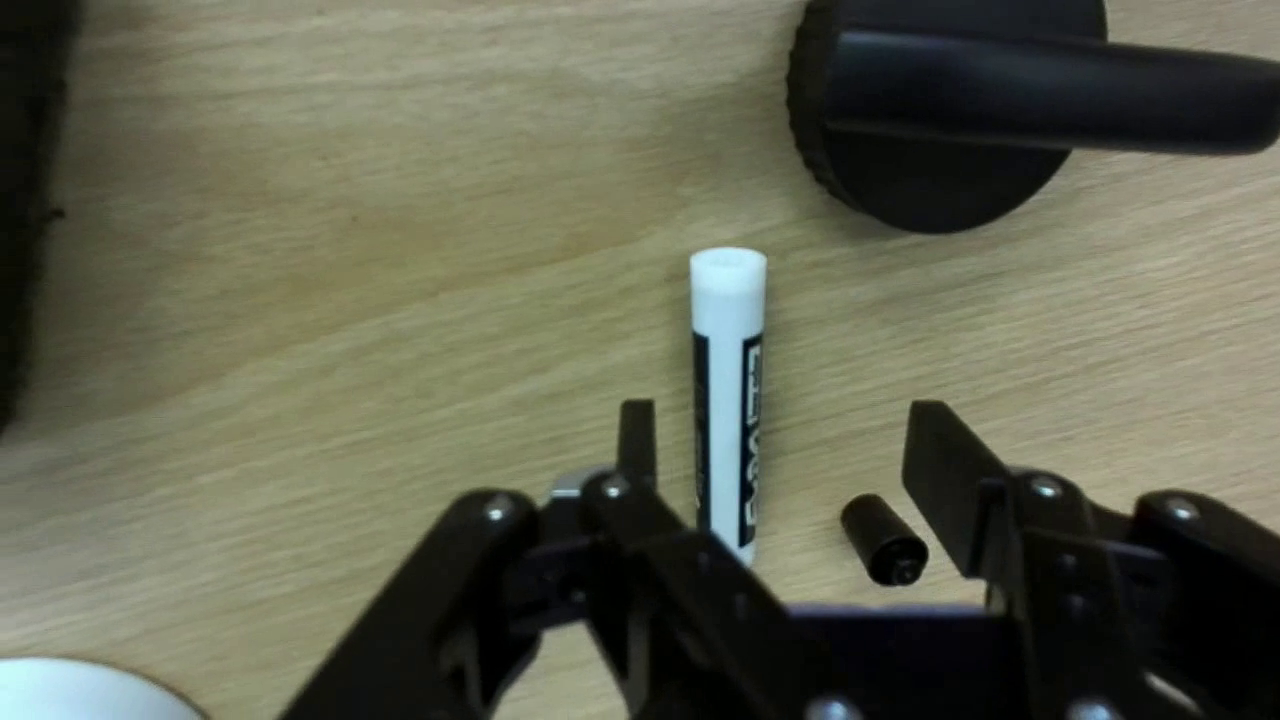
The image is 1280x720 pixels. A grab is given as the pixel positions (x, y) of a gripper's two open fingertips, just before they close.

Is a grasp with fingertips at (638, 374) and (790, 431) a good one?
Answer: Yes

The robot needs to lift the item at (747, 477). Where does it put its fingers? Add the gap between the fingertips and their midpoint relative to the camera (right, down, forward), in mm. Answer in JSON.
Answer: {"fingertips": [[645, 409], [778, 395]], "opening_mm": 37, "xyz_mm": [18, 11, 199]}

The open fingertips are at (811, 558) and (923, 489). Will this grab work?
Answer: Yes

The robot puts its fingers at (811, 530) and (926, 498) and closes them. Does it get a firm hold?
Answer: Yes

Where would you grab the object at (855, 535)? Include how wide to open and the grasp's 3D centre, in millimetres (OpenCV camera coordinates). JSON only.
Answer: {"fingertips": [[815, 562], [920, 485]], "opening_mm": 40, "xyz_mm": [68, 50, 224]}

